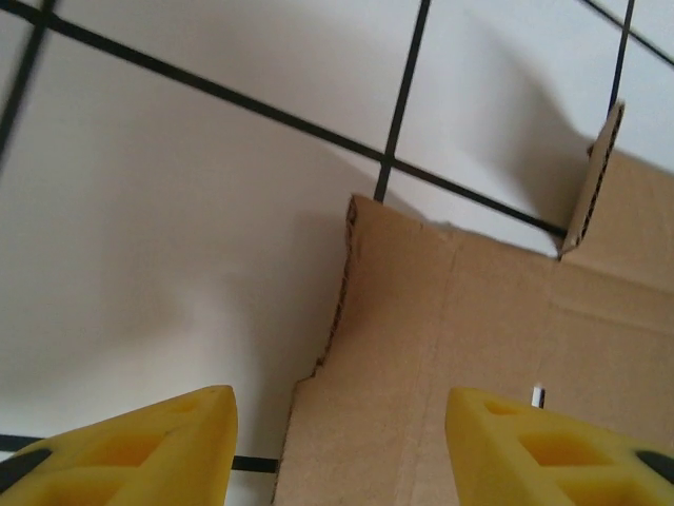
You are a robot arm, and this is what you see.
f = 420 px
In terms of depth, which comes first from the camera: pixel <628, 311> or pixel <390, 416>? Pixel <390, 416>
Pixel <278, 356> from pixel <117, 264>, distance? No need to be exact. About 5 cm
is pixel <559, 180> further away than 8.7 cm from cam Yes
